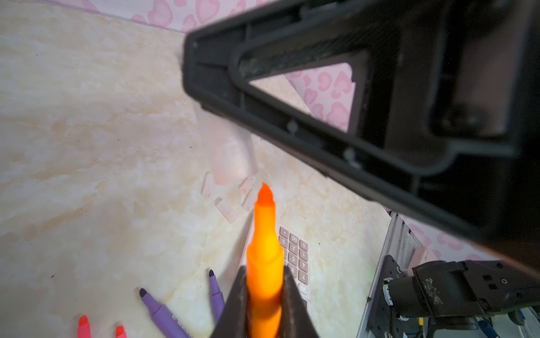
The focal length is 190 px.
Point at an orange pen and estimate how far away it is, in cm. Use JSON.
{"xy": [263, 266], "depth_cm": 6.9}
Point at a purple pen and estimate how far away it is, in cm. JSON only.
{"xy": [164, 318], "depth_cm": 18.9}
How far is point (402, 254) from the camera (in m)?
0.514
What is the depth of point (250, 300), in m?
0.070
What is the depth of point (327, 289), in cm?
32.9
